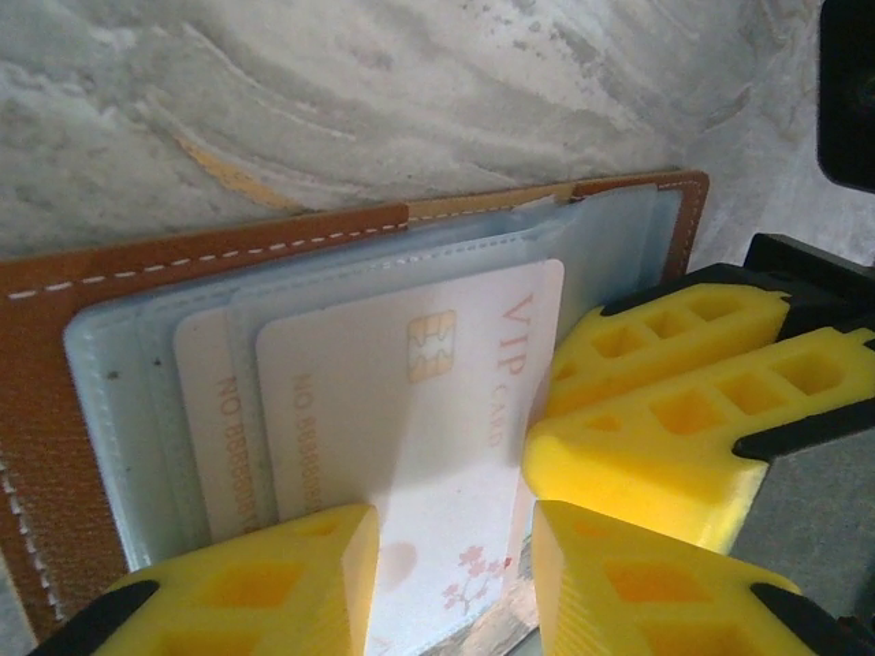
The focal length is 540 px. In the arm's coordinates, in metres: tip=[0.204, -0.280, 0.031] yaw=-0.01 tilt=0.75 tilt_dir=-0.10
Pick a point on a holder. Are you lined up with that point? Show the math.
Holder: at (205, 260)
Going straight down, the gripper lands at: (418, 502)
Offset right in the image ≈ -0.025 m
Offset up in the image ≈ 0.052 m
Image right, in the arm's axes = (cos(yaw), sin(yaw)) = (cos(-0.01), sin(-0.01)) = (1.000, -0.010)
Image up, in the arm's axes = (-sin(yaw), cos(yaw)) = (0.010, 1.000)
Move = offset right × image right + offset up × image up = -0.025 × (1.000, -0.010) + 0.052 × (0.010, 1.000) = (-0.024, 0.052) m
New position = tip + move = (0.204, -0.280) + (-0.024, 0.052) = (0.180, -0.228) m
Distance to move = √((-0.024)² + 0.052²) = 0.057 m
Lined up (within 0.02 m)? 0.057 ≥ 0.02, so no
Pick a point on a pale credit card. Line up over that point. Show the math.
Pale credit card: at (410, 410)
Going straight down, the gripper lands at: (418, 502)
Offset right in the image ≈ -0.001 m
Offset up in the image ≈ 0.021 m
Image right, in the arm's axes = (cos(yaw), sin(yaw)) = (cos(-0.01), sin(-0.01)) = (1.000, -0.010)
Image up, in the arm's axes = (-sin(yaw), cos(yaw)) = (0.010, 1.000)
Move = offset right × image right + offset up × image up = -0.001 × (1.000, -0.010) + 0.021 × (0.010, 1.000) = (-0.001, 0.021) m
New position = tip + move = (0.204, -0.280) + (-0.001, 0.021) = (0.203, -0.259) m
Distance to move = √((-0.001)² + 0.021²) = 0.021 m
Lined up before moving (within 0.02 m)? 0.021 ≥ 0.02, so no
